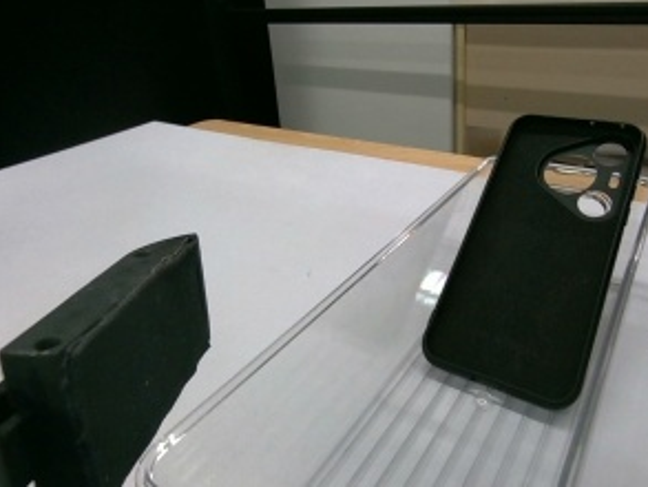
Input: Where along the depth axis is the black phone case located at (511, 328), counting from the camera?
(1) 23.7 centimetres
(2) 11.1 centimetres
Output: 1
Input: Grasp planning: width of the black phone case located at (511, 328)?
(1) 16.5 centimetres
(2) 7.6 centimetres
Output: 2
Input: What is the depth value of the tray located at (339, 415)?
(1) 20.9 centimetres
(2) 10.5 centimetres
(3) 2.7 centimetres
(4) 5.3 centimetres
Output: 1
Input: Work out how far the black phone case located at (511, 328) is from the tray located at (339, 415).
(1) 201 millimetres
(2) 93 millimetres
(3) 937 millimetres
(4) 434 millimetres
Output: 2
